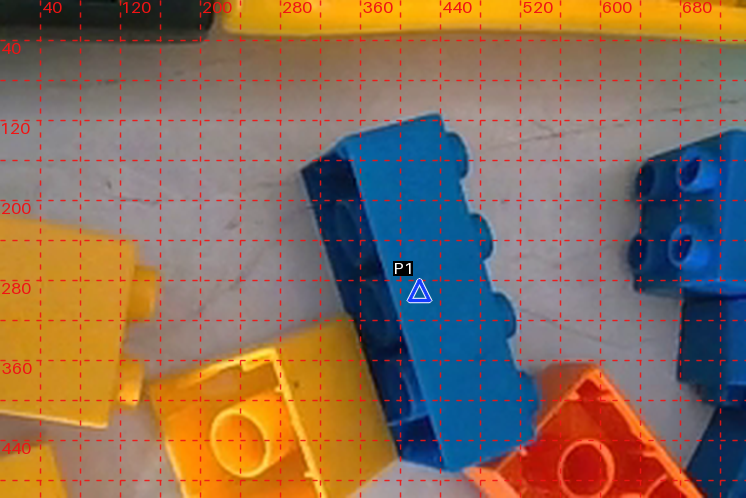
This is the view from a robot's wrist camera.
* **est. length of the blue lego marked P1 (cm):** 6.4
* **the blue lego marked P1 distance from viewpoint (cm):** 18.4
